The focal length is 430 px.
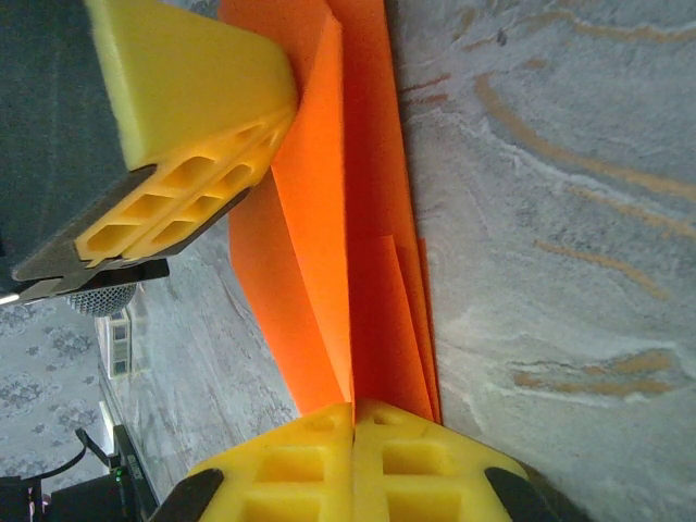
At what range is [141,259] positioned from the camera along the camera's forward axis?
0.121 m

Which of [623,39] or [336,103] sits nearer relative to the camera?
[623,39]

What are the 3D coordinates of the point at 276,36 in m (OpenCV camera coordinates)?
(-0.018, -0.057, 0.106)

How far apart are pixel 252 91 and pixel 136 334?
1.070 ft

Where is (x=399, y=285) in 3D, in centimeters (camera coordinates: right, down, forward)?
(1.0, 0.5, 8.7)

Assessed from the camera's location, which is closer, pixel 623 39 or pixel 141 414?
pixel 623 39

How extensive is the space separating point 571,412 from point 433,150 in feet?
0.165

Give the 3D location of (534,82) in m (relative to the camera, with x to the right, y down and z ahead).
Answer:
(0.028, -0.027, 0.064)

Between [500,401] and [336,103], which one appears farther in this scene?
[336,103]

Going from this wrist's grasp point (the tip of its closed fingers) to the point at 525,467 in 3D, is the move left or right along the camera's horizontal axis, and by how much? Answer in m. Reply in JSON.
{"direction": "right", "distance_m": 0.028}

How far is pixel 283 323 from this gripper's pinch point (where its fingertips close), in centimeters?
4.6

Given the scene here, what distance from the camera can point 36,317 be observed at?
0.583 meters

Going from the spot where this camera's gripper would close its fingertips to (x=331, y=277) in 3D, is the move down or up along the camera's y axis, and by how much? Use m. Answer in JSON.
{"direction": "up", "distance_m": 0.032}

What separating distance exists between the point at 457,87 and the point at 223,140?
0.155ft

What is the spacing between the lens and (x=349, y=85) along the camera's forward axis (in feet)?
0.307

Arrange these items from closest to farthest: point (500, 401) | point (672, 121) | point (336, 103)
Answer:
point (672, 121), point (500, 401), point (336, 103)

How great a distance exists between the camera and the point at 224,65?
0.286 feet

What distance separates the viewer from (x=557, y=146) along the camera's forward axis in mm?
62

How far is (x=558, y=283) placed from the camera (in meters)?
0.063

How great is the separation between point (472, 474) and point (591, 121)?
2.08 inches

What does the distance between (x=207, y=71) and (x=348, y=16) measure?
3.3cm

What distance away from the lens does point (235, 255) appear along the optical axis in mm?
154

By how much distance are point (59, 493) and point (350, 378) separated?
39.8cm

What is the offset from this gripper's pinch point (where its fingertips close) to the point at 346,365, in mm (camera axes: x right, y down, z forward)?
(-2, -11, 5)

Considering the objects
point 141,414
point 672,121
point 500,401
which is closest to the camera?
point 672,121

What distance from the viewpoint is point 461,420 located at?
8.0 centimetres

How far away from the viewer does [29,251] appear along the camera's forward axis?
8.2cm
